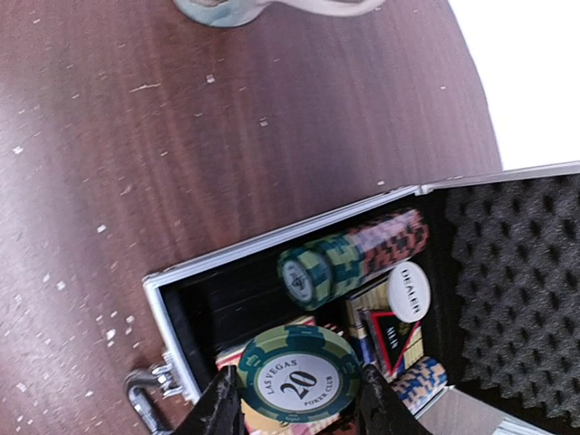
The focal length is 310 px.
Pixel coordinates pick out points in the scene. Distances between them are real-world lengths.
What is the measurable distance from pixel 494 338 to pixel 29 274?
334mm

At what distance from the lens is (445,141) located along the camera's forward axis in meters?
0.312

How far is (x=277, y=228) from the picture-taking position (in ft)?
0.672

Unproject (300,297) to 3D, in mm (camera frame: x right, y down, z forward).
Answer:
(3, 50, 182)

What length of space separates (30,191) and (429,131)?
34.5 centimetres

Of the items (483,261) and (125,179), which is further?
(483,261)

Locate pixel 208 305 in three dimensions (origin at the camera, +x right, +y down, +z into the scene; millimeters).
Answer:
(-51, 54, 173)

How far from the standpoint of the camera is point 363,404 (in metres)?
0.067

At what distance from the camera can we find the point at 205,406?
0.064 metres

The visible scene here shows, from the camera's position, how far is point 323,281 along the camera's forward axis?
0.556ft

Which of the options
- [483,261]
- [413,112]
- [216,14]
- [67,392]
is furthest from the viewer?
[413,112]

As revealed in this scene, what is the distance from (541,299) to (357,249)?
0.140 metres

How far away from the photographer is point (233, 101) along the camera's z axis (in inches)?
7.63

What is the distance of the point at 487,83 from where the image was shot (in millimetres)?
386

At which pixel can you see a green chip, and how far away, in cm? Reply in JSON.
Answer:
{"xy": [294, 373], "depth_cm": 8.6}

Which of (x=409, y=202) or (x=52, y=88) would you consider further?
(x=409, y=202)

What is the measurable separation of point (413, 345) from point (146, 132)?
0.843 ft

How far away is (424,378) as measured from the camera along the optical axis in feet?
0.724
